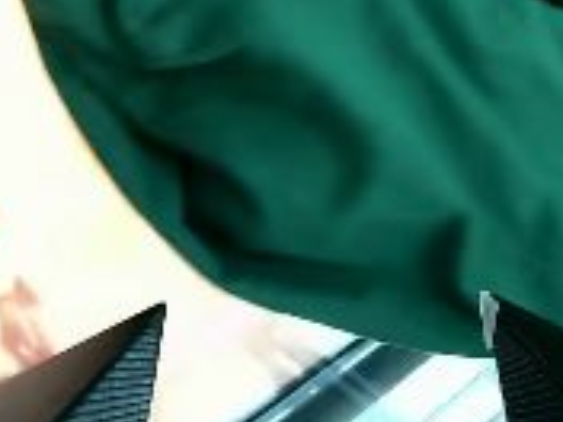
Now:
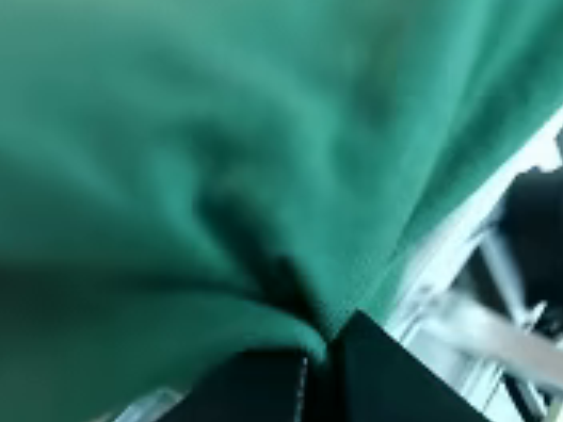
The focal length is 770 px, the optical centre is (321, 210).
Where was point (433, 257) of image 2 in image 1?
out of view
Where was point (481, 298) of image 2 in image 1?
out of view
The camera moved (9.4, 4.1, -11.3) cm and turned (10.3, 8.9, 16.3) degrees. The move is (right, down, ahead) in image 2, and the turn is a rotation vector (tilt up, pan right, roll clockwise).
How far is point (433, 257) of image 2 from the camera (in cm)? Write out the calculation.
Match in image 1: out of view, so can't triangulate
Estimated depth ≈ 69.6 cm
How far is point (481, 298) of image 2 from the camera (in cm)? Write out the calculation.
Match in image 1: out of view, so can't triangulate
Estimated depth ≈ 75.0 cm
